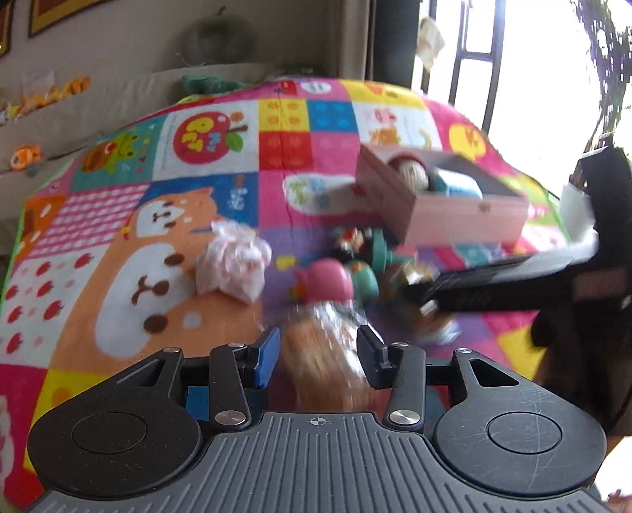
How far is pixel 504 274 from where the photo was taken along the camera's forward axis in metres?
0.132

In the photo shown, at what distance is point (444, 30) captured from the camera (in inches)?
95.49

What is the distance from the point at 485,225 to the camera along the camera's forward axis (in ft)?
1.067

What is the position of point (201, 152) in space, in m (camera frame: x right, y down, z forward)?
(-0.210, -0.195, 0.482)

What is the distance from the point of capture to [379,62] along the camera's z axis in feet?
3.096

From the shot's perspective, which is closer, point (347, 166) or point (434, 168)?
point (434, 168)

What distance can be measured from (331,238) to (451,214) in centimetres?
14.0

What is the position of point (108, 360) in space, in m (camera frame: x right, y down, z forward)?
(-0.166, 0.079, 0.181)

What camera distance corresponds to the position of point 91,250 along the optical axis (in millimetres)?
298

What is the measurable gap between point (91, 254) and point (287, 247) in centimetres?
25.4

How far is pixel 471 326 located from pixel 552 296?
142 mm

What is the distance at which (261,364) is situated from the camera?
0.320 feet

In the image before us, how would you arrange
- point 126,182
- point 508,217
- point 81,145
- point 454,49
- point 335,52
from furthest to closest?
point 454,49 → point 81,145 → point 335,52 → point 126,182 → point 508,217

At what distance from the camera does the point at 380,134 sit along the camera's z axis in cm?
55.8

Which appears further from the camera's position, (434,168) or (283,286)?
(434,168)

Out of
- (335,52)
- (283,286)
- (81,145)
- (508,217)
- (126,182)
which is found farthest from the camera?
(81,145)

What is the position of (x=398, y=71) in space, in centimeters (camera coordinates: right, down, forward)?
(33.0, -77.5, 100.3)

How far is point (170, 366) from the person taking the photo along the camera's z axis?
79 mm

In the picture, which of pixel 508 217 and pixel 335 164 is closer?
pixel 508 217

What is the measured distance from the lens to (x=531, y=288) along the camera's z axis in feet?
0.376

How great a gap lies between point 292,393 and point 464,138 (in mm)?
681

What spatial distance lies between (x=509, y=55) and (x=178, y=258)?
9.718 ft

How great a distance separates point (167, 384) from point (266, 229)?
0.917ft
